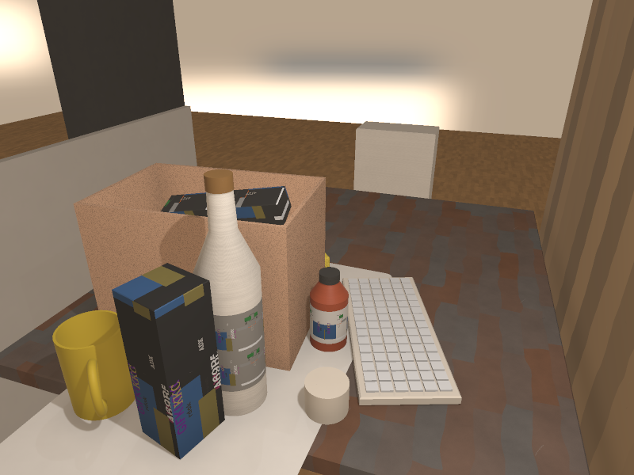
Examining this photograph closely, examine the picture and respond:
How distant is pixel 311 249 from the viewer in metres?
0.696

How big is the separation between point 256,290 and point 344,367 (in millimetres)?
212

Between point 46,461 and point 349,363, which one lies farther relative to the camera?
point 349,363

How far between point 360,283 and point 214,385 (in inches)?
14.38

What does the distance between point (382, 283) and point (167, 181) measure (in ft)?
1.365

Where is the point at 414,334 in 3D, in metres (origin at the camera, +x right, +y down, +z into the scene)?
(0.146, 0.146, 0.701)

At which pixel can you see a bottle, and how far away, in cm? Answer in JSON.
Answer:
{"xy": [329, 312], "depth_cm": 65.9}

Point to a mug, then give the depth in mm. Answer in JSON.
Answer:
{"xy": [94, 363], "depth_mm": 526}

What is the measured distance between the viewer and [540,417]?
579 mm

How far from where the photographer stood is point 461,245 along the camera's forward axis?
3.328 ft

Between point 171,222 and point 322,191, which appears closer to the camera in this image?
point 171,222

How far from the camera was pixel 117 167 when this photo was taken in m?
1.151

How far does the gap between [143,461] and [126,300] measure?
197 millimetres

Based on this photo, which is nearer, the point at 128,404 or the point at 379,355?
the point at 128,404

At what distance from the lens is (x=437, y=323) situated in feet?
2.478

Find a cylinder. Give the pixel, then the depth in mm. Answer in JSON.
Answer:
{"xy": [326, 395], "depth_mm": 554}

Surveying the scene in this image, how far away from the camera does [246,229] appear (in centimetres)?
57.3

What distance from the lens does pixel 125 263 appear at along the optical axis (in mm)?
647

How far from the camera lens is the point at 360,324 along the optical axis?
2.374ft

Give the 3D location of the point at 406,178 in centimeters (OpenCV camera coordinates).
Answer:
(39.4, -26.1, 206.1)

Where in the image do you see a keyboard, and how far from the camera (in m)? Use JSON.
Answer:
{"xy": [395, 345], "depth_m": 0.677}
